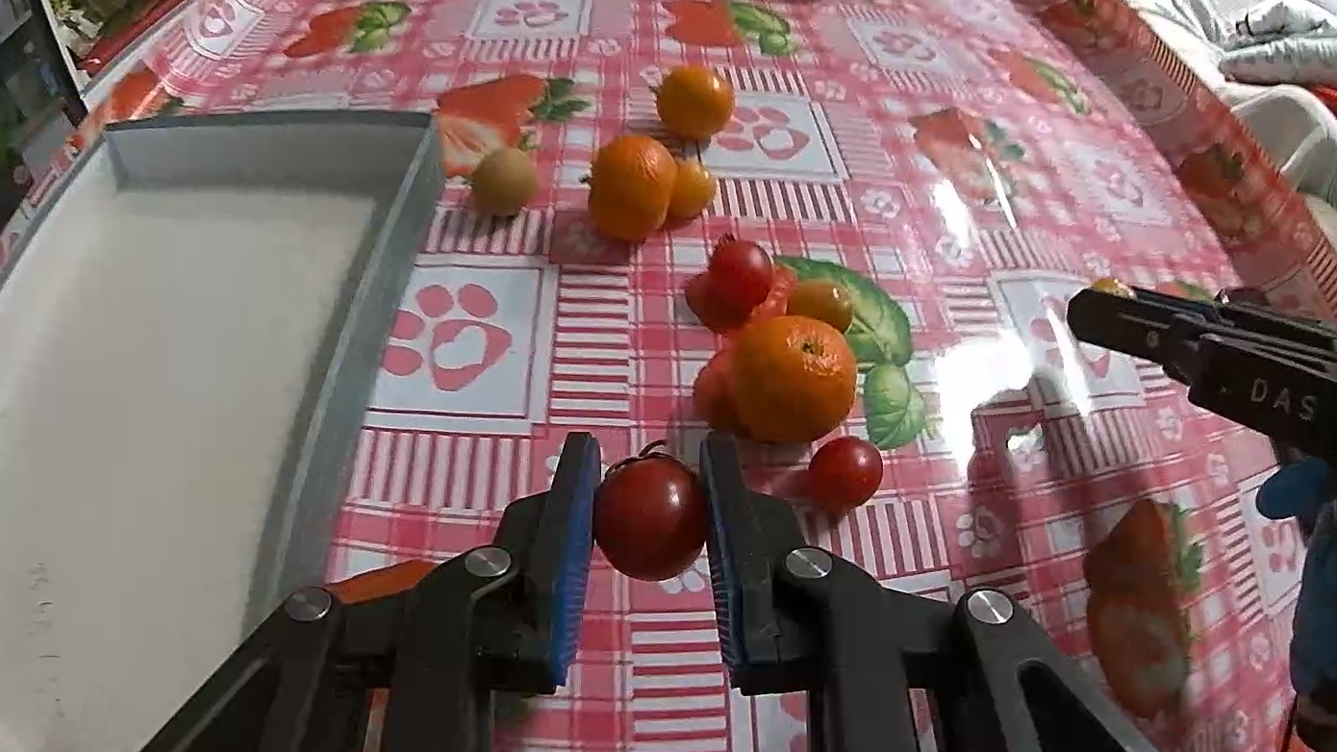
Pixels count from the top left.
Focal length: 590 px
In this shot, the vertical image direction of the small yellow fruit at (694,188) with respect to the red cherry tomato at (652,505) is up.
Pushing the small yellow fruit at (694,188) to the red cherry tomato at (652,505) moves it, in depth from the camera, closer
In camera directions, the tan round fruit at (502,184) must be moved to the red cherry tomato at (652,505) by 5.7 centimeters to the right, 8.0 centimeters down and 11.6 centimeters back.
